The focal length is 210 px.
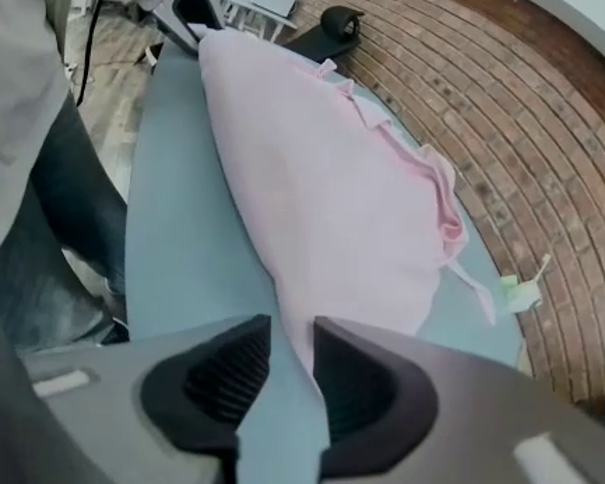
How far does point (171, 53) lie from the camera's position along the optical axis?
19.8 centimetres

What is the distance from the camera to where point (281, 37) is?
1.152m

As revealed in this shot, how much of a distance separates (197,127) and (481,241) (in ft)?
2.496

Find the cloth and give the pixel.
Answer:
[320, 206]

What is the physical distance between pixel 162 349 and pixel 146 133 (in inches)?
6.62

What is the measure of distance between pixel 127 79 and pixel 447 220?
1.999 metres

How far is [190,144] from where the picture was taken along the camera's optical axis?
156 millimetres

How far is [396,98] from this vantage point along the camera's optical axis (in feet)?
2.290

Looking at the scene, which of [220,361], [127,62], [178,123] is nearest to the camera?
[220,361]

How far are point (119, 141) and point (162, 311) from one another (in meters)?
1.246

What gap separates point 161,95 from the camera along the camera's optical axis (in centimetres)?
16.1

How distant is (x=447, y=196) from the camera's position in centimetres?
26.7

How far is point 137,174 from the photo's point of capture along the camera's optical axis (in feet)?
0.394

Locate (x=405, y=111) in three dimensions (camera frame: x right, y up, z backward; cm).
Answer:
(41.4, 49.7, -68.1)

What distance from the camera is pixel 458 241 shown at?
0.851ft

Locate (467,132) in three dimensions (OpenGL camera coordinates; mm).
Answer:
(549, 339, -534)

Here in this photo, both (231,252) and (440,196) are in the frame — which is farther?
(440,196)

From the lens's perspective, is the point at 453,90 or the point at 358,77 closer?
the point at 453,90
